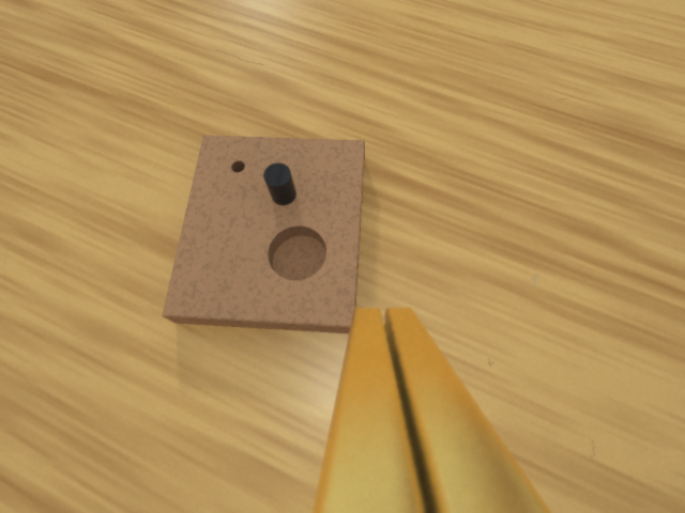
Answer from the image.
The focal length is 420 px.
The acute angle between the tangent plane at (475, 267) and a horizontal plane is 0°.
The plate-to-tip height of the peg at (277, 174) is 1.4 centimetres.
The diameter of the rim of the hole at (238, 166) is 0.5 centimetres.
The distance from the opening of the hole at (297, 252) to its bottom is 0.9 centimetres.
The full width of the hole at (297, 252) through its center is 2.2 centimetres.
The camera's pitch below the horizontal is 68°.
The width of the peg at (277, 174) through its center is 1.0 centimetres.
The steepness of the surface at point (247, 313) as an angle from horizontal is 1°.
